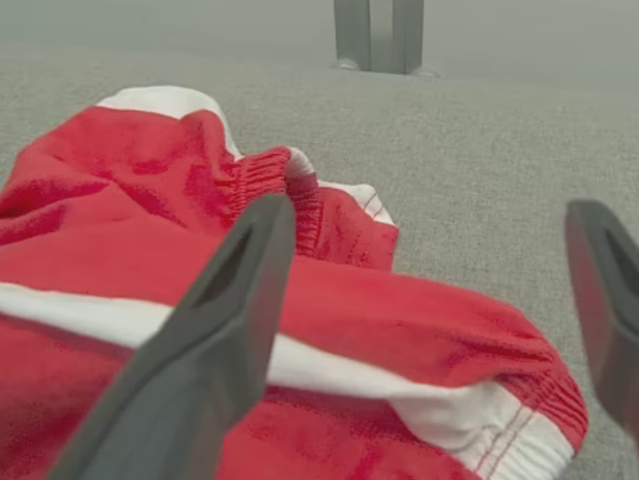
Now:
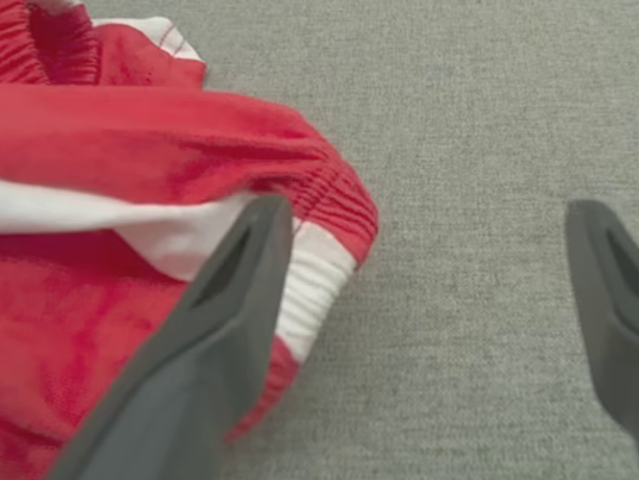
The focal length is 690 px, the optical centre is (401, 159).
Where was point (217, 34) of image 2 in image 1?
[402, 199]
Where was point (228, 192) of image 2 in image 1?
[479, 380]
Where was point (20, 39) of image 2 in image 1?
[276, 204]
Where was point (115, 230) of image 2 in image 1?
[391, 400]
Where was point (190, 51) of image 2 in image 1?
[386, 215]
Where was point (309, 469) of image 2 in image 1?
out of view
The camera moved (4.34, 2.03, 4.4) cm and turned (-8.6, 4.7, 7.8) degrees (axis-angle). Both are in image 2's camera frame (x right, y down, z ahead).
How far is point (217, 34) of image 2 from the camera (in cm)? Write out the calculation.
Same point in image 1: (402, 199)
Lens distortion: small
Without the rotation = (402, 199) rotated by (8.6, -4.7, -7.8) degrees = (344, 99)
Parallax in x = 344 - 217 = 127 px
Pixels from centre = 344 - 401 = -57 px
Depth = (focal length × move right - pixels from centre × move ahead) / parallax = (690 × 4.34 - (-57) × 4.4) / 127 = (2994.6 - (-250.8)) / 127 = 3245.4 / 127 = 25.6 cm
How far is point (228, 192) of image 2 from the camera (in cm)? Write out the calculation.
Same point in image 1: (479, 380)
Lens distortion: small
Without the rotation = (479, 380) rotated by (8.6, -4.7, -7.8) degrees = (442, 261)
Parallax in x = 442 - 228 = 214 px
Pixels from centre = 442 - 401 = 41 px
Depth = (focal length × move right - pixels from centre × move ahead) / parallax = (690 × 4.34 - 41 × 4.4) / 214 = (2994.6 - 180.4) / 214 = 2814.2 / 214 = 13.2 cm
